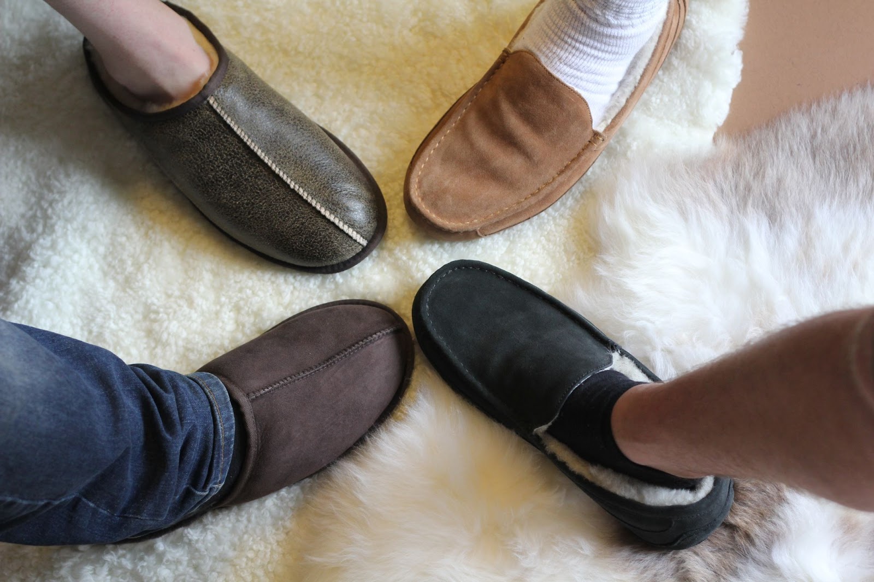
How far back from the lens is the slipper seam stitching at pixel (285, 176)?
roughly 21.2 inches
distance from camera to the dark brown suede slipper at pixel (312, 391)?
roughly 21.2 inches
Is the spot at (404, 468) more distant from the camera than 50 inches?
no
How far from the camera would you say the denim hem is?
roughly 19.2 inches
